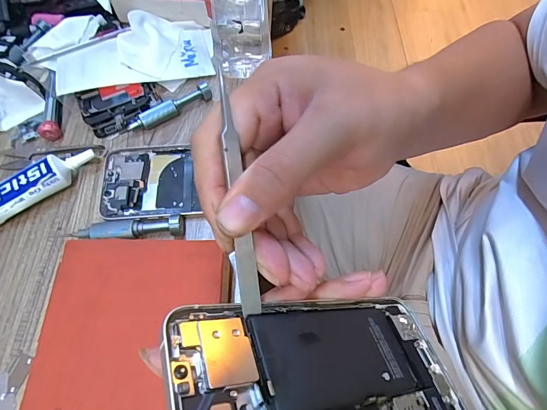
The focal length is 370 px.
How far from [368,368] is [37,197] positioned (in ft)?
0.948

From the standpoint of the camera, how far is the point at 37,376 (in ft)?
0.733

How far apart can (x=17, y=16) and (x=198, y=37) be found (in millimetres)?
207

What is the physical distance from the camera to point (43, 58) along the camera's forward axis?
0.378m

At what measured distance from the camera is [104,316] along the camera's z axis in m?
0.242

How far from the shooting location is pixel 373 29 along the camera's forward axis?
151.2 centimetres

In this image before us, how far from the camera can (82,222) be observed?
0.316 m

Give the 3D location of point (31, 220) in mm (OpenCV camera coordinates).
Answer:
(-208, 13, 316)

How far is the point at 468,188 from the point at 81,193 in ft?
1.424

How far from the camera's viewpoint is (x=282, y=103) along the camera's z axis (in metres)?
0.175

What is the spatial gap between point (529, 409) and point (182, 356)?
0.964 ft

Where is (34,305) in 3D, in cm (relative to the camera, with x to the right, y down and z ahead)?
(-18.4, 7.8, 28.4)

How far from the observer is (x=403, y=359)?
191mm

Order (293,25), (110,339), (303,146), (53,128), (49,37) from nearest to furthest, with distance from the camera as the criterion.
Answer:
(303,146), (110,339), (53,128), (49,37), (293,25)

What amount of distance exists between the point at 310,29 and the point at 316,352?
165.2 centimetres

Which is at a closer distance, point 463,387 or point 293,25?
point 463,387

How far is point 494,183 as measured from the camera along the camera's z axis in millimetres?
469

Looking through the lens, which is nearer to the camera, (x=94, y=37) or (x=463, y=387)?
(x=463, y=387)

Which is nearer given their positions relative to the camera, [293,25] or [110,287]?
[110,287]

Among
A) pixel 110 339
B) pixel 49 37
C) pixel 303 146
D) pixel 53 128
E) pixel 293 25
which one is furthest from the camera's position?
pixel 293 25

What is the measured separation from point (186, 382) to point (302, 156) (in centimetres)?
9.9

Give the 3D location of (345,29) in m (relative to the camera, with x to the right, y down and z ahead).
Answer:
(0.288, -0.707, 1.482)

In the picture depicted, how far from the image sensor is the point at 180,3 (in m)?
0.394
